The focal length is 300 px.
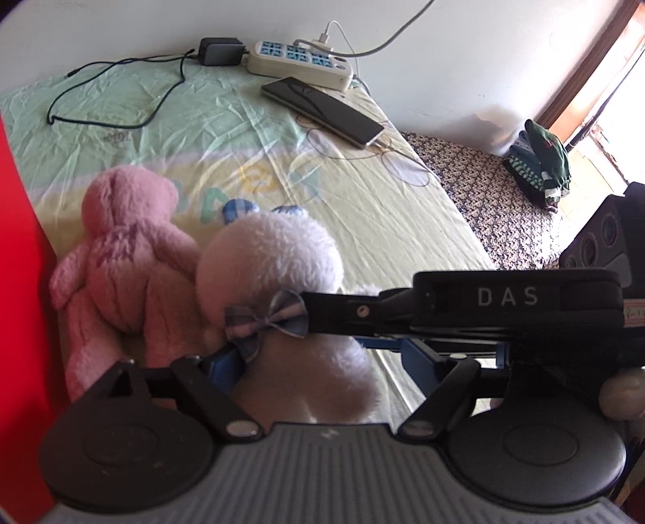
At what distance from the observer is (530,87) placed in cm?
70.4

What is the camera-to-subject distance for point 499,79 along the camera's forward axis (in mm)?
651

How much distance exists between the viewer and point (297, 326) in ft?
0.386

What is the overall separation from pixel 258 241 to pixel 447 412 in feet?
0.317

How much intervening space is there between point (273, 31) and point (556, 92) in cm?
105.2

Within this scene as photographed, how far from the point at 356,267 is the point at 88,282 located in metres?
0.190

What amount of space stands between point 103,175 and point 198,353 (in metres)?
0.121

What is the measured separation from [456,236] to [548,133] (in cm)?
83.6

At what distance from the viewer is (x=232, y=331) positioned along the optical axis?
4.65 inches

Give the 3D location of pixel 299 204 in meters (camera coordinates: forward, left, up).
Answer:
(0.253, 0.028, 0.055)

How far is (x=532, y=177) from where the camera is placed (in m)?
0.776

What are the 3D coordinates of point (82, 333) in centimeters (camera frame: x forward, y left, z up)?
(11.0, 12.7, -3.3)

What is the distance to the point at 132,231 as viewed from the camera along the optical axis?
0.461 ft

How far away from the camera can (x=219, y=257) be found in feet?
0.406

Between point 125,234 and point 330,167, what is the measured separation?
21.1 cm

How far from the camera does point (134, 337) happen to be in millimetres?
142

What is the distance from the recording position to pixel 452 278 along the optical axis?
3.50 inches

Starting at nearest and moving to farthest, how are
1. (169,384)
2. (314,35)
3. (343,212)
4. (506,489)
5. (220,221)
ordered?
(506,489)
(169,384)
(220,221)
(343,212)
(314,35)

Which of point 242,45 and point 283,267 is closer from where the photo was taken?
point 283,267

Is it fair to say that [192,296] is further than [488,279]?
Yes

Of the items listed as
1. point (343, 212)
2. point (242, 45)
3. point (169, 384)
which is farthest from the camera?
point (242, 45)

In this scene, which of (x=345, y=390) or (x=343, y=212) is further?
(x=343, y=212)

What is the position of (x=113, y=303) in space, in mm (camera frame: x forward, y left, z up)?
(122, 111, -18)
